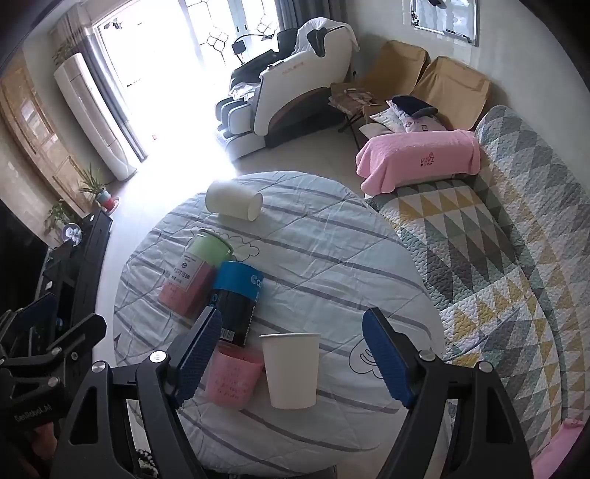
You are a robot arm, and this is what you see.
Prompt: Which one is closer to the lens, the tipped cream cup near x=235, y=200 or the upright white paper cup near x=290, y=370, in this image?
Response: In this photo, of the tipped cream cup near x=235, y=200 and the upright white paper cup near x=290, y=370, the one closer to the camera is the upright white paper cup.

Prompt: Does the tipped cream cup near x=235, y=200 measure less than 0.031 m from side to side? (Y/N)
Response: N

